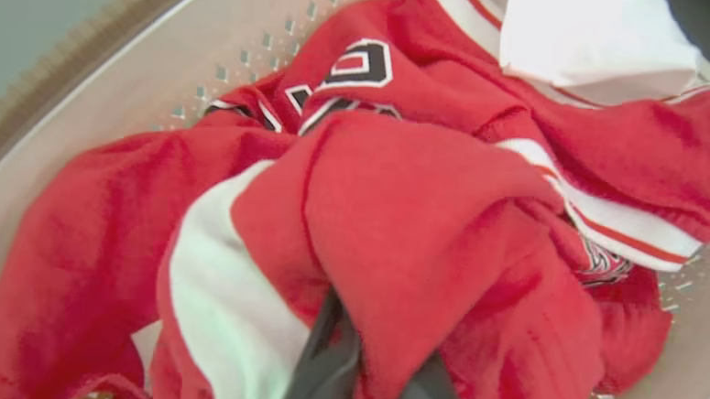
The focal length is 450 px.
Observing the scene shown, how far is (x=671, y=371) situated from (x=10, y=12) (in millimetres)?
456

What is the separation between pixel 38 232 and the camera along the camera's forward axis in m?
0.167

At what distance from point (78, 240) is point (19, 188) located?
3.0 cm

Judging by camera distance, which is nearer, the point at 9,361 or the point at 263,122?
the point at 9,361

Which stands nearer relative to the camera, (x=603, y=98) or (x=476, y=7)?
(x=603, y=98)

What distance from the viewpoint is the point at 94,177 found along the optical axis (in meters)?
0.176

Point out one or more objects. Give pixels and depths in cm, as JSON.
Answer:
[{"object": "basket", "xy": [120, 77], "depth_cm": 18.3}]

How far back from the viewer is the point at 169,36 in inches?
7.43

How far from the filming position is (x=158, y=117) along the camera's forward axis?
0.208m

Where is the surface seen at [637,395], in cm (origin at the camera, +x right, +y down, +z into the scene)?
(10.4, 7.2, 15.4)

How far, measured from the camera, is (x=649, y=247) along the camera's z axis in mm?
151

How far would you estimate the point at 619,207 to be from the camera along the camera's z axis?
153mm

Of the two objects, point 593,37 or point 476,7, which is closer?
point 593,37

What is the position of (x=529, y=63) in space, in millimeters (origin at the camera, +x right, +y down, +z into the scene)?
(65, -50, 170)

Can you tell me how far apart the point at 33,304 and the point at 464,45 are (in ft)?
0.638

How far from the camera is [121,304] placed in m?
0.182

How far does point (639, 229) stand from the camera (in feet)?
0.497

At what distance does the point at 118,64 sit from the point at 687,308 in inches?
9.55
